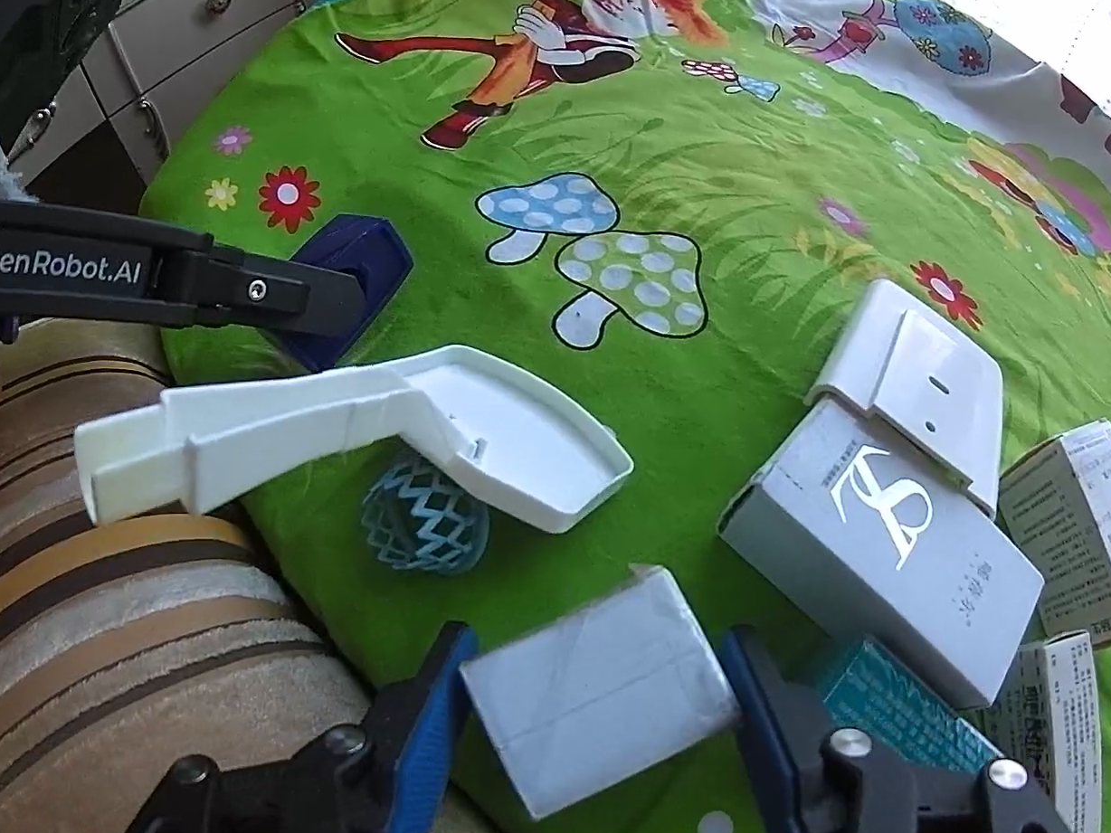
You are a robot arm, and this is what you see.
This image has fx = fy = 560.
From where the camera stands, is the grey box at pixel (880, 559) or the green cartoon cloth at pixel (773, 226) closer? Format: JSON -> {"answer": "grey box"}
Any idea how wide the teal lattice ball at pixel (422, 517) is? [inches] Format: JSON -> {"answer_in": 1.3}
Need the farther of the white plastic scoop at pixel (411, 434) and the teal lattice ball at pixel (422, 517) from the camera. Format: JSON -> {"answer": "teal lattice ball"}
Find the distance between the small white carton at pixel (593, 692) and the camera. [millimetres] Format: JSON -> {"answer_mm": 96}
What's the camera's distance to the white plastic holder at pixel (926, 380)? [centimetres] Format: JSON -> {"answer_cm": 13.5}
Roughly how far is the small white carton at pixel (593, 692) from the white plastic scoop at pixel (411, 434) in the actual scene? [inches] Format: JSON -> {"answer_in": 2.3}
